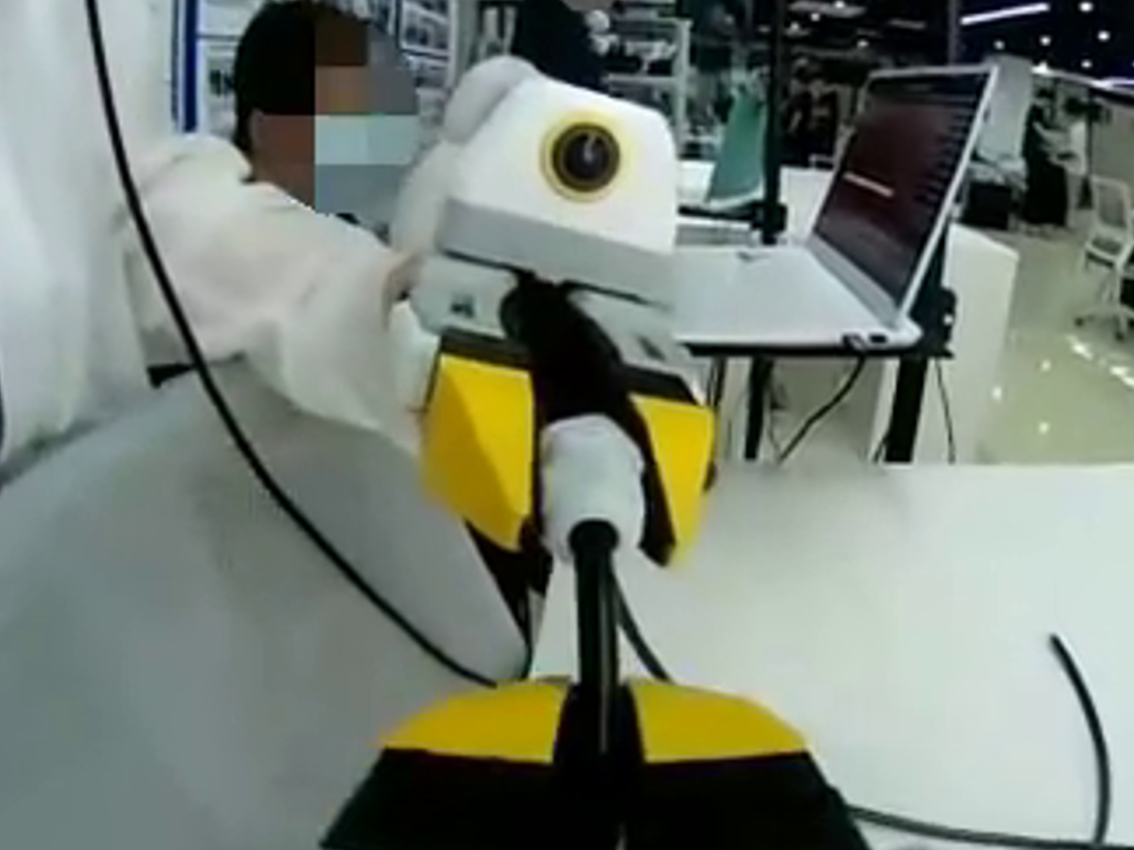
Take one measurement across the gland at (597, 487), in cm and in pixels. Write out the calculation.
True span: about 1.9 cm
Edge pixels: (542, 492), (643, 483)
Span in the image = sqrt((643 - 542)^2 + (492 - 483)^2) = 101 px
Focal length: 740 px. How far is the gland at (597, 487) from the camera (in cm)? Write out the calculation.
Depth = focal length * true span / span in the image = 740 * 1.9 / 101 = 13.9 cm
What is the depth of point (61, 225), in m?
0.199
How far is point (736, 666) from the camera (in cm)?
43.1
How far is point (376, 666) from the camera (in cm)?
31.9
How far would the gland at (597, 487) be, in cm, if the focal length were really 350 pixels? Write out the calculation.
Depth = focal length * true span / span in the image = 350 * 1.9 / 101 = 6.6 cm
